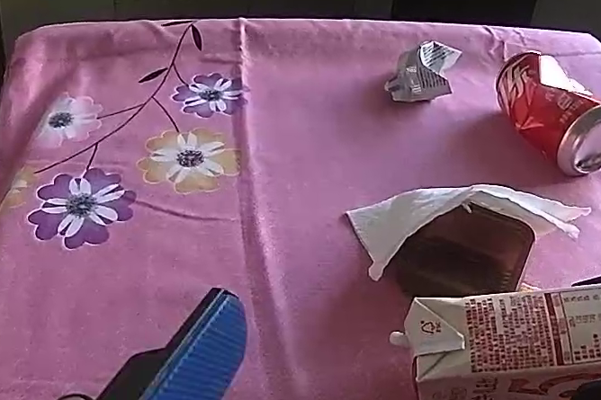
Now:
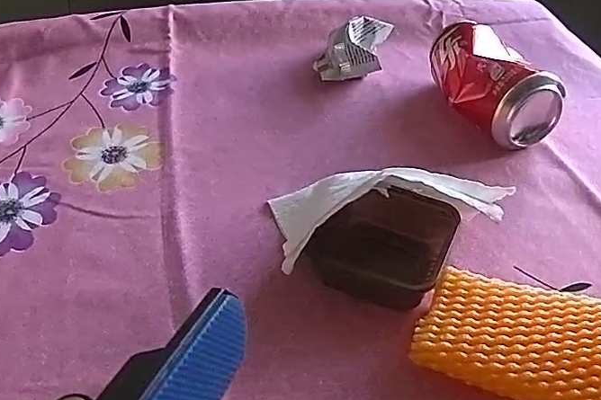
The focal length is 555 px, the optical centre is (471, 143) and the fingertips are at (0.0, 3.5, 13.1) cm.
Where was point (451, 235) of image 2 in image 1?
[526, 252]
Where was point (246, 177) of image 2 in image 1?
[323, 188]
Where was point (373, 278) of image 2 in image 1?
[454, 288]
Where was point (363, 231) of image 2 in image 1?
[439, 244]
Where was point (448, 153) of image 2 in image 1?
[516, 176]
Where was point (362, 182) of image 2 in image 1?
[450, 198]
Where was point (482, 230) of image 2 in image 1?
[550, 249]
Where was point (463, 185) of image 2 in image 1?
[545, 204]
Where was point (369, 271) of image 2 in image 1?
[451, 281]
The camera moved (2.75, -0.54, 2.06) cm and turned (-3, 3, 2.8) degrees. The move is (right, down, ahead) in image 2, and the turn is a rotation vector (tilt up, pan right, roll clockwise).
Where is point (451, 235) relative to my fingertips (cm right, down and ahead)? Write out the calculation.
In image 1: (526, 252)
Lens distortion: small
Without the rotation = (526, 252) rotated by (3, -3, -2.8) degrees = (501, 220)
Disparity in x = 501 - 451 = 50 px
Pixels from centre = 501 - 471 = 30 px
Depth = (focal length × move right - pixels from centre × move ahead) / disparity = (555 × 2.75 - 30 × 2.06) / 50 = (1526.25 - 61.8) / 50 = 1464.45 / 50 = 29.3 cm
Right of the camera = (x - centre x) × depth / focal length = (451 - 471) × 29.3 / 555 = -1.1 cm
Down from the camera = (y - centre y) × depth / focal length = (235 - 143) × 29.3 / 555 = 4.9 cm
From the fingertips = (right, down, depth) - fingertips = (-1.1, 4.9, 29.3) - (0.0, 3.5, 13.1) = (-1.1, 1.4, 16.2) cm
Is that point where the fingertips would close? no
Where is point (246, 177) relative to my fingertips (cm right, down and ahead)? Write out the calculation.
In image 1: (323, 188)
Lens distortion: too large to triangulate
Depth by eye ≈ 32.4 cm
Right of the camera ≈ -14.0 cm
Down from the camera ≈ 2.1 cm
From the fingertips = (right, down, depth) - fingertips = (-14.0, 2.1, 32.4) - (0.0, 3.5, 13.1) = (-14.0, -1.4, 19.3) cm
Is that point where the fingertips would close? no
